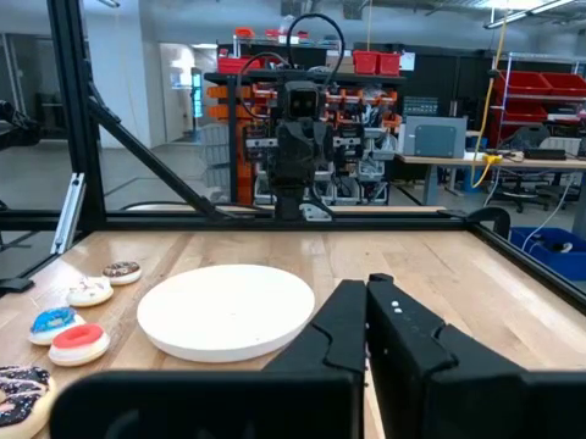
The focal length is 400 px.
Are my finger tips less than 10 inches off from the blue donut? Answer: No.
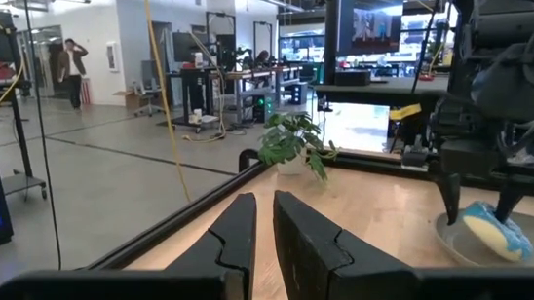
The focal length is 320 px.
Are my finger tips less than 10 inches off from the small blue donut? Answer: No.
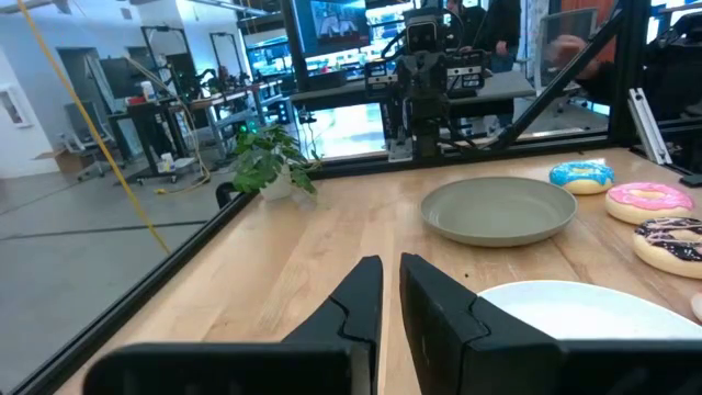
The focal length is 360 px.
Are my finger tips less than 19 inches off from the tiny brown donut seen at (666, 236)? Answer: Yes.
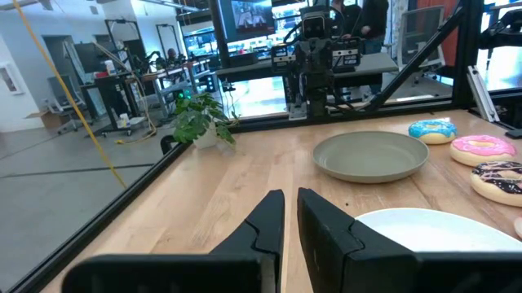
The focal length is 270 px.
Are my finger tips less than 7 inches off from the white plate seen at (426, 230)? Answer: No.
